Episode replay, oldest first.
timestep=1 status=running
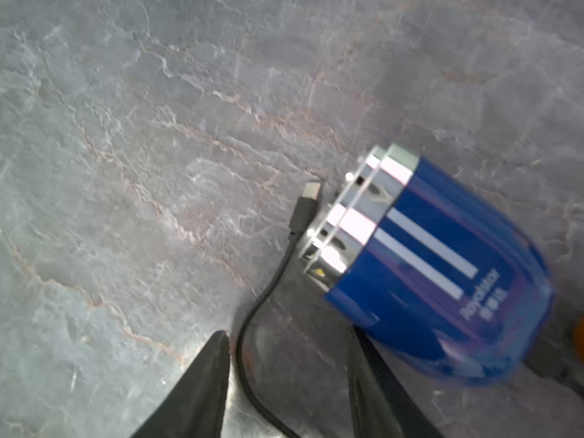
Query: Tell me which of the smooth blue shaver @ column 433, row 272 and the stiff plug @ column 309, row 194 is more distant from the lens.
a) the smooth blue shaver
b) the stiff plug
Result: b
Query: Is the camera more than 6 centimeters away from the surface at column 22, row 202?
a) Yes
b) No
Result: a
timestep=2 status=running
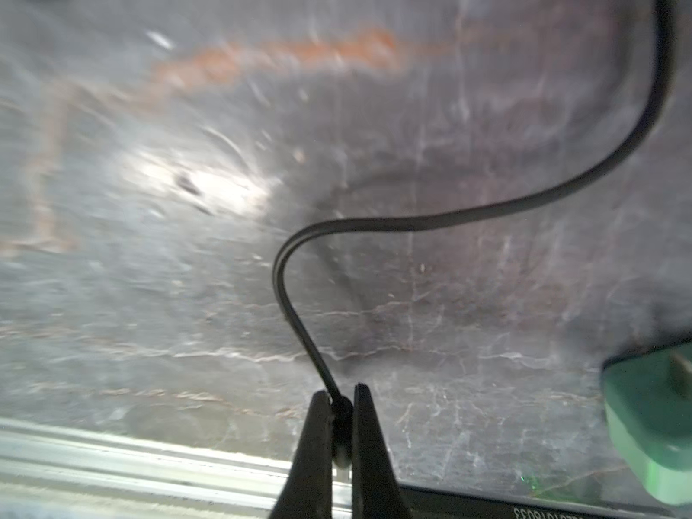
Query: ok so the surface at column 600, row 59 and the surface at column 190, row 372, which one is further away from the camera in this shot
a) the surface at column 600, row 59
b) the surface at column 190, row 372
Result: b
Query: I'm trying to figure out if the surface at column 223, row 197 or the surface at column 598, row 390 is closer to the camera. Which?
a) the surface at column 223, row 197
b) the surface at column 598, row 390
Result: a
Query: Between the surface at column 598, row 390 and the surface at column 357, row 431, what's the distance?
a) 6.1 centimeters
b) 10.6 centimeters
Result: b
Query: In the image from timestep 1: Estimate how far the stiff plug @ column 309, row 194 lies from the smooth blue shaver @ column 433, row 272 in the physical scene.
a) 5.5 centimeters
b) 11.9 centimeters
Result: a
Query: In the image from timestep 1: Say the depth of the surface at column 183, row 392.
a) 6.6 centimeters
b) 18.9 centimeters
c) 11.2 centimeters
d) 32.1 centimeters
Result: a
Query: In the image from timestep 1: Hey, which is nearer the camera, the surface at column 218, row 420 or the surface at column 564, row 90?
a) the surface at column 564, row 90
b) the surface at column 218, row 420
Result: b
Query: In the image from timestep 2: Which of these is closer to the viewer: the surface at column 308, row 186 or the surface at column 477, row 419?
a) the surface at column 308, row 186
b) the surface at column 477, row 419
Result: a
